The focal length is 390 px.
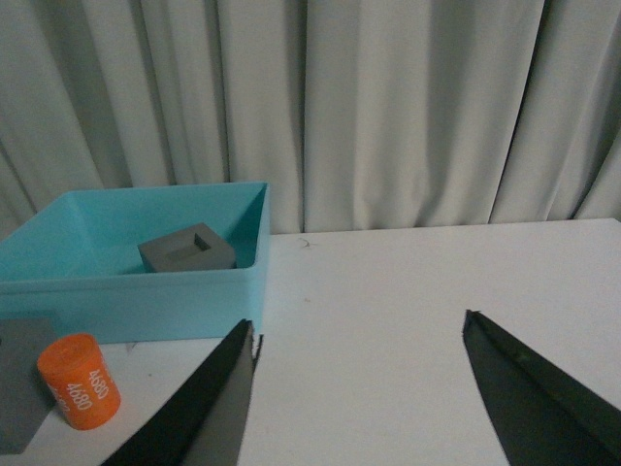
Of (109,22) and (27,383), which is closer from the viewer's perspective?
(27,383)

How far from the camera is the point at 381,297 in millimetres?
512

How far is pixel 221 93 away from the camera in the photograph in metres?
0.537

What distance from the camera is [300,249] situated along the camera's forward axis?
61.4 centimetres

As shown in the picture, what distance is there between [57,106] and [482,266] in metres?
0.637

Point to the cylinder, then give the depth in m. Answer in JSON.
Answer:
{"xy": [81, 382], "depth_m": 0.331}

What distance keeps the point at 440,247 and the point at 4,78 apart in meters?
0.648

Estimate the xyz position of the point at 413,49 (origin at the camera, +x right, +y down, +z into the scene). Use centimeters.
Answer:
(13.6, -24.9, 51.0)

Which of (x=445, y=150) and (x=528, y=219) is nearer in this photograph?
(x=445, y=150)

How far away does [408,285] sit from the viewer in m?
0.530

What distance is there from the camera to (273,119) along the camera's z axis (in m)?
0.550

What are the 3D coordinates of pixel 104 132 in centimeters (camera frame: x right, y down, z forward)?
(-30.3, -15.4, 56.2)

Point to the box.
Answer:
(147,292)

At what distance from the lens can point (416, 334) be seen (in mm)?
455

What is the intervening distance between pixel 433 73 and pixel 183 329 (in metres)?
0.467

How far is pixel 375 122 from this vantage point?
0.558 metres

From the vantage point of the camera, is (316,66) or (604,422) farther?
(316,66)

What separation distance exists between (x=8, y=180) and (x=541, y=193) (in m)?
0.847

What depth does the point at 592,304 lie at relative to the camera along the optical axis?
48.8 centimetres
